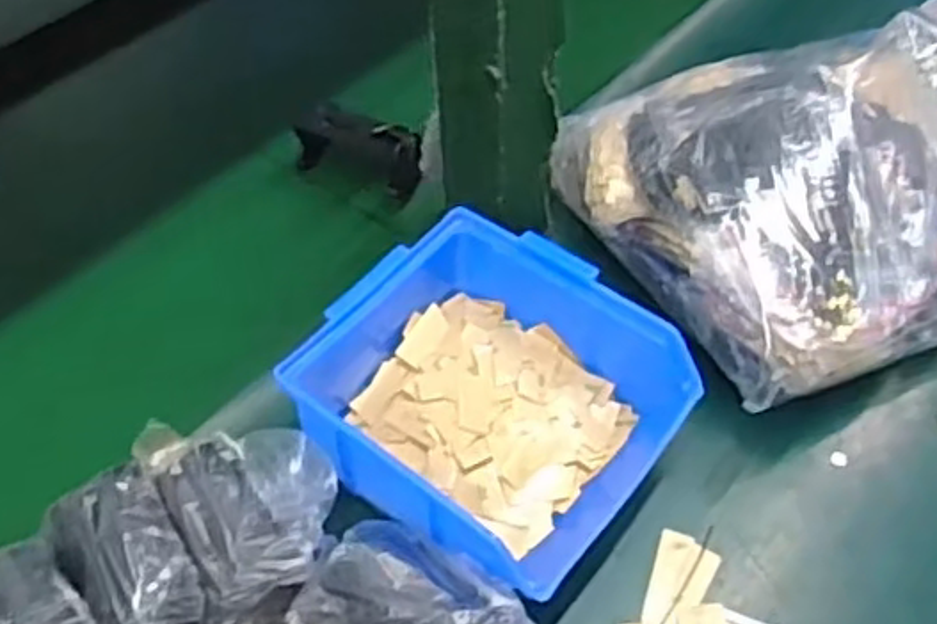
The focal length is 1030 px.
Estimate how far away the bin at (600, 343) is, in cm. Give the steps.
Edge pixels: (339, 297), (623, 507)
Physical size ≈ 14.8 cm
Size in pixels = √((623 - 339)² + (507 - 297)²) = 353 px
Distance = focal length × physical size / size in pixels = 1030 × 14.8 / 353 = 43.2 cm
